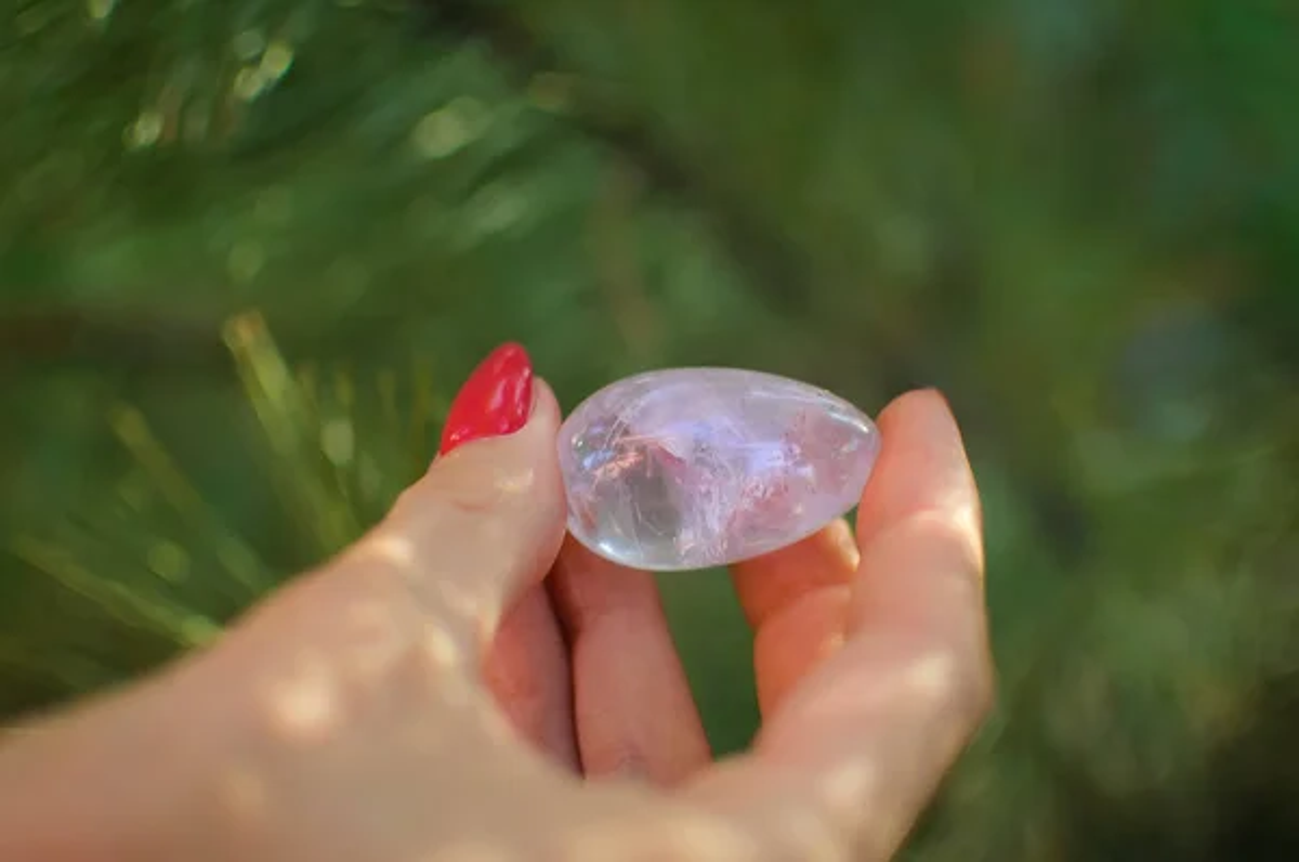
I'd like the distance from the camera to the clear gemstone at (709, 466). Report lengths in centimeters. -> Roughly 24 cm from the viewpoint.
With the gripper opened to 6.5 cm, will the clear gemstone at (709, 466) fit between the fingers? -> yes
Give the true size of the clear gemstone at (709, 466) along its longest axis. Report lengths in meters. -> I'd say 0.04 m.
